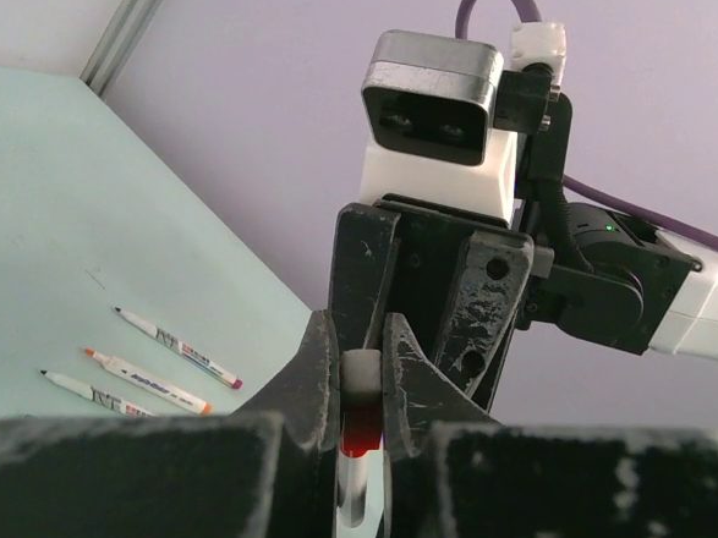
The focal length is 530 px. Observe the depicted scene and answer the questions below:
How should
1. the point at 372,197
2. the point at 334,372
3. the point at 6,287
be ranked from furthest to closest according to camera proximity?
1. the point at 6,287
2. the point at 372,197
3. the point at 334,372

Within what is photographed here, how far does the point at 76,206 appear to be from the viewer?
0.543m

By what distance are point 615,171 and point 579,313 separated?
42.2 cm

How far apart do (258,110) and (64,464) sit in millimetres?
726

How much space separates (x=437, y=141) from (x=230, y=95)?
608 millimetres

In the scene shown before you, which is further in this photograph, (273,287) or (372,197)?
(273,287)

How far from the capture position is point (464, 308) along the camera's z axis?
0.181m

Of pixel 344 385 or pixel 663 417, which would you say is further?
pixel 663 417

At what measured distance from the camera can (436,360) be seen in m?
0.184

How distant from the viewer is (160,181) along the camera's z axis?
683 millimetres

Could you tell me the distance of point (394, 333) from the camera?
0.124 m

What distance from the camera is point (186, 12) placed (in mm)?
713

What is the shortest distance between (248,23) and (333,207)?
265 mm

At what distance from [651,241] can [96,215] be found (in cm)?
51.2

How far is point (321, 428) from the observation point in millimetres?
72

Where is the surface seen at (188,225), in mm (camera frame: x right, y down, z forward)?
(-210, -54, 656)

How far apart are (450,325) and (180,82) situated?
684 mm

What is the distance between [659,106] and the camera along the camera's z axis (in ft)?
1.887

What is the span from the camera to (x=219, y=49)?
2.331 feet

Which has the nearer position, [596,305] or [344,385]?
[344,385]

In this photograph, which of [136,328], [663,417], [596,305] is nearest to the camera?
[596,305]

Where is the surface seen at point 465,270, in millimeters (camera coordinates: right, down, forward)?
(37, 1, 180)

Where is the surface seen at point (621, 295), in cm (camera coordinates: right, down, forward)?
(12.5, 1.2, 24.5)
